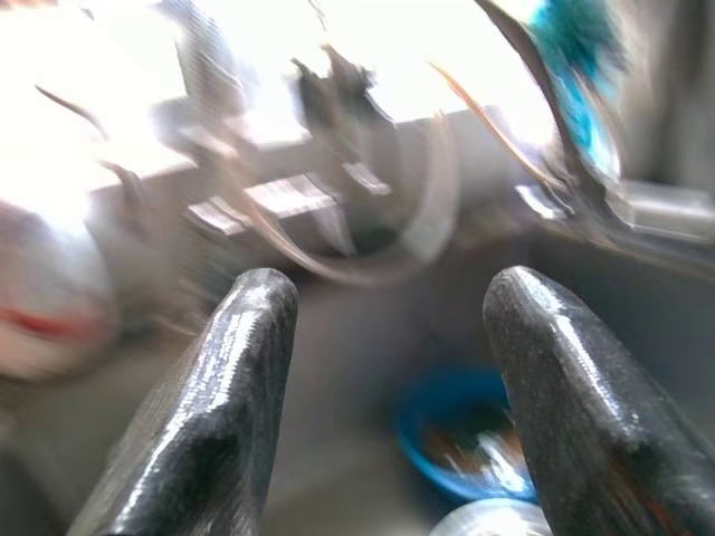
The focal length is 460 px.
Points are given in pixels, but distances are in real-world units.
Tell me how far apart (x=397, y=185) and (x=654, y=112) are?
0.253 metres

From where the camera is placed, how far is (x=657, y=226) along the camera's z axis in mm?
384

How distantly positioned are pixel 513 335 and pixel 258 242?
1.092 ft

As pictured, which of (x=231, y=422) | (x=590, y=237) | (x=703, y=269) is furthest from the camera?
(x=590, y=237)

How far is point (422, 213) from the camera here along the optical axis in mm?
454

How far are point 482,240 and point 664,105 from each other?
0.211m

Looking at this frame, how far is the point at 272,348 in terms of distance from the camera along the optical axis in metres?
0.073

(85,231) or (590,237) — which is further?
(590,237)

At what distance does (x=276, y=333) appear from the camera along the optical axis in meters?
0.077

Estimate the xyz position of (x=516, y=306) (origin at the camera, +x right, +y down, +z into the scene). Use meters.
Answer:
(0.030, 0.008, 0.085)

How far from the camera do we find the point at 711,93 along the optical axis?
39.3 centimetres

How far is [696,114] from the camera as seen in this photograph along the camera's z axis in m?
0.407

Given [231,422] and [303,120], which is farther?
[303,120]

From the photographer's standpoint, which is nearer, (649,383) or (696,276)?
(649,383)

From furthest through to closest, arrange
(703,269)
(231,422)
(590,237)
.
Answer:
(590,237), (703,269), (231,422)

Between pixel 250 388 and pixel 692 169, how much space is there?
501 millimetres

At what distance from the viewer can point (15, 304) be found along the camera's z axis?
0.311m

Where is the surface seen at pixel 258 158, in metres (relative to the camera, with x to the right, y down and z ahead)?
(-0.097, -0.102, 0.413)

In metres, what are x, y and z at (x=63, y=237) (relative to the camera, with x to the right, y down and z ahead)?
(-0.229, -0.023, 0.336)

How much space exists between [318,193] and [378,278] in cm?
11.0

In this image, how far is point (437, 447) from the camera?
0.462 meters

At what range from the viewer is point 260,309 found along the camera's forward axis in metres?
0.076

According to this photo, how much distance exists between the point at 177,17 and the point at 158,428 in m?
0.361
